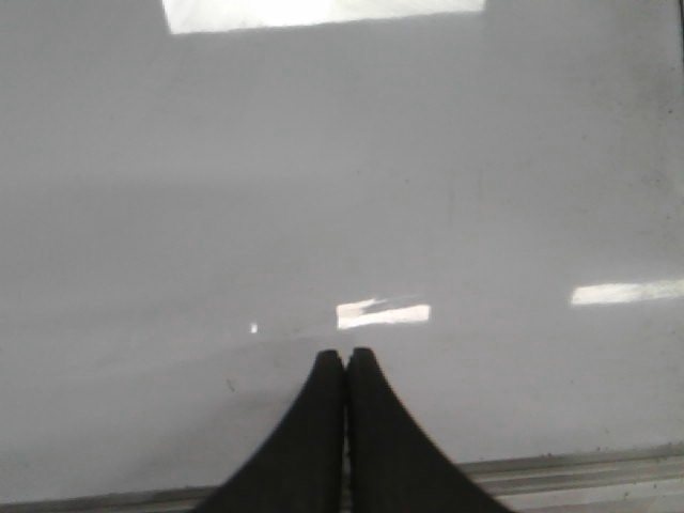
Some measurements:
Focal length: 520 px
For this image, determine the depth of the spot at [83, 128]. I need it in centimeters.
15.5 centimeters, roughly.
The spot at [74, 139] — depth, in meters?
The spot at [74, 139] sits about 0.155 meters away.
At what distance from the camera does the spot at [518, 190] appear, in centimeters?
16.4 centimeters, roughly.
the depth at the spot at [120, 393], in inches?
Depth: 6.2 inches.
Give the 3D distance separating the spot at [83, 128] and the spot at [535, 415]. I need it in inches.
Looks like 6.3 inches.
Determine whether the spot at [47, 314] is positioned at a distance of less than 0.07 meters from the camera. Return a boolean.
False
